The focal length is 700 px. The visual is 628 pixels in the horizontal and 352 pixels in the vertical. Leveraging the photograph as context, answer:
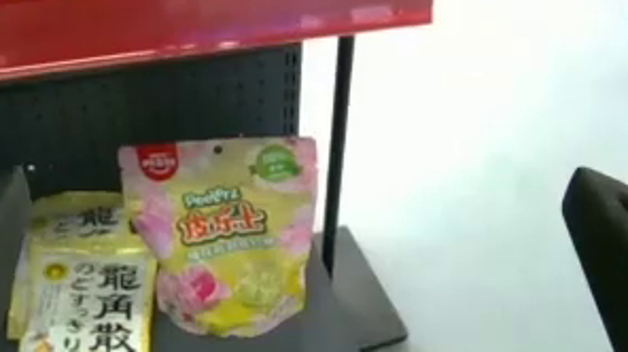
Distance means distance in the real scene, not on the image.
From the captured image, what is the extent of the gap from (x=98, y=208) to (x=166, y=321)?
0.551 feet

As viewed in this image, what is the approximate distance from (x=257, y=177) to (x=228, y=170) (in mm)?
26

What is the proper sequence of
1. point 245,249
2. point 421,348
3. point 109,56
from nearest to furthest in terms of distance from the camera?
point 109,56
point 245,249
point 421,348

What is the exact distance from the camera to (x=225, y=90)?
0.785 meters

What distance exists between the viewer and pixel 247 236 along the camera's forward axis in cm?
63.5

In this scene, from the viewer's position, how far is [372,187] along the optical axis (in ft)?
5.412

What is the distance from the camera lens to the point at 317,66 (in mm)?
1978

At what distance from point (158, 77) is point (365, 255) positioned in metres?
0.837

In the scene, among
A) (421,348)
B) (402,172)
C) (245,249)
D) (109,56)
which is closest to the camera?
(109,56)

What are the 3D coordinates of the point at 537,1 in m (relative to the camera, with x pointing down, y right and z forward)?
(-0.536, 0.687, 2.287)

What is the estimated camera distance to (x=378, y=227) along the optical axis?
1.554 meters

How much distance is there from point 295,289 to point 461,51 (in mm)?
1506

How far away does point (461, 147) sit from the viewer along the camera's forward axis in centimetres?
177.7

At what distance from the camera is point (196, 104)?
788 millimetres

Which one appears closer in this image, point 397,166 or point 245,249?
point 245,249

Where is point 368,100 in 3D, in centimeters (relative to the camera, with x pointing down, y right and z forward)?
(-19.4, 14.1, 188.3)

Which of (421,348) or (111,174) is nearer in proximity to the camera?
(111,174)

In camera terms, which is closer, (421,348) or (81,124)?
(81,124)

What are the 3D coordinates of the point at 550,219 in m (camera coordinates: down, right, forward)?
(0.100, 0.524, 1.622)

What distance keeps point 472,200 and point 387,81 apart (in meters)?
0.457

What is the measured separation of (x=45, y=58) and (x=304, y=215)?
1.076ft

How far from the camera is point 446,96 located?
191.4cm

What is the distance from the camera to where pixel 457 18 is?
2190 mm
